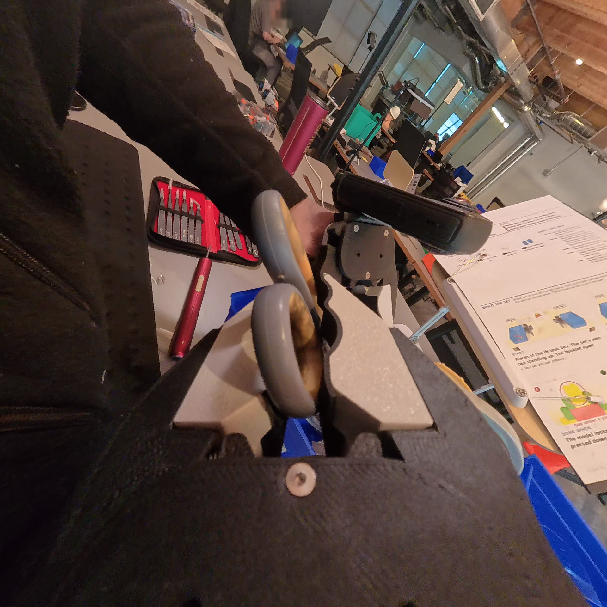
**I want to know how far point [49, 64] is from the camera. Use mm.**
121

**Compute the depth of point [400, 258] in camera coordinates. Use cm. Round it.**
252

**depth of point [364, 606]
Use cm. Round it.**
4

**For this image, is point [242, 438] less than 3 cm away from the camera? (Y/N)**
N

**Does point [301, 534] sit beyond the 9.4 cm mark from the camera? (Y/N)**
N

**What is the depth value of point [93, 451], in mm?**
193

